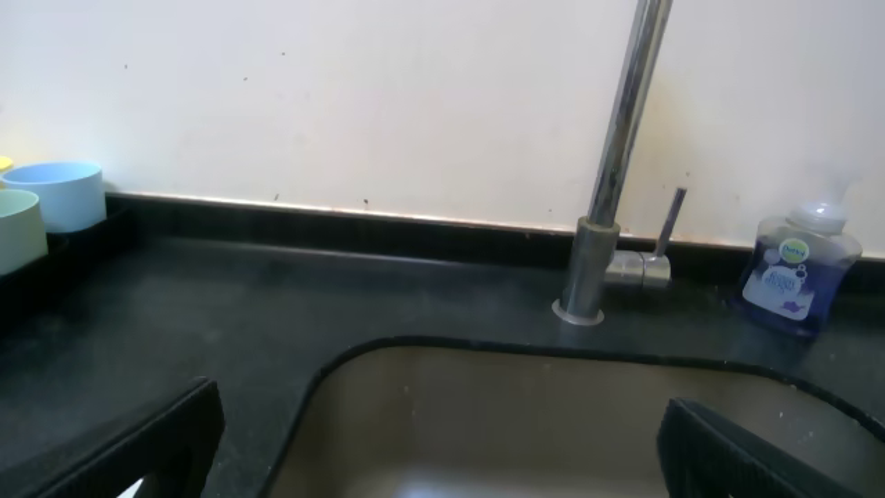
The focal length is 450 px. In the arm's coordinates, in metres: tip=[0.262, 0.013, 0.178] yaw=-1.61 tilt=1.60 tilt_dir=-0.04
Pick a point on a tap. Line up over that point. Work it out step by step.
Tap: at (629, 112)
Spot straight below the gripper: below the picture
Offset right in the picture ≈ 0.145 m
Offset up in the picture ≈ 0.302 m
Picture right, in the arm's axes = (cos(yaw), sin(yaw)) = (cos(-1.61), sin(-1.61)) = (-0.039, -0.999)
Picture up, in the arm's axes = (-sin(yaw), cos(yaw)) = (0.999, -0.039)
Move = offset right × picture right + offset up × picture up = 0.145 × (-0.039, -0.999) + 0.302 × (0.999, -0.039) = (0.296, -0.157) m
New position = tip + move = (0.262, 0.013) + (0.296, -0.157) = (0.558, -0.144) m
Length of the move = √(0.296² + (-0.157)²) = 0.335 m
Lined up already (within 0.02 m)? 0.335 ≥ 0.02, so no
